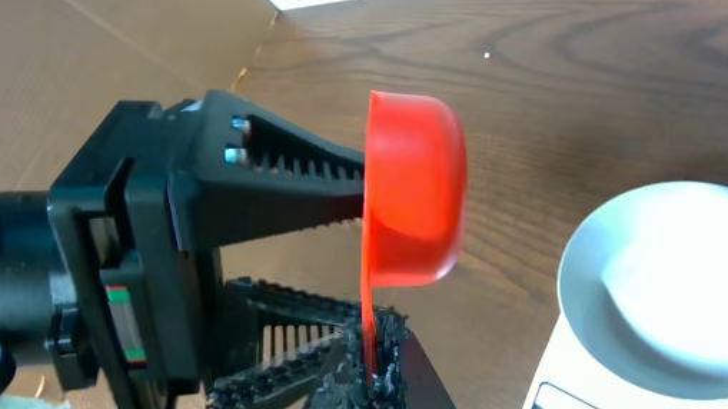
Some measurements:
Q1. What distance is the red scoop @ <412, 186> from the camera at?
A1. 10 cm

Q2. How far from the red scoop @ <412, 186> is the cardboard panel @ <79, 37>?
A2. 80 cm

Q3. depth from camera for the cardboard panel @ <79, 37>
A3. 71 cm

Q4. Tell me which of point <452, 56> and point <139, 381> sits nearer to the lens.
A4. point <139, 381>

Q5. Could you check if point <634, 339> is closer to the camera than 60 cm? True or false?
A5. true

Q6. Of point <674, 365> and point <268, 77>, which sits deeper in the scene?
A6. point <268, 77>

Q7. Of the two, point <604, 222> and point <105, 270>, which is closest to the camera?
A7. point <105, 270>

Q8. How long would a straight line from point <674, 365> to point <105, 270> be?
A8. 29 cm

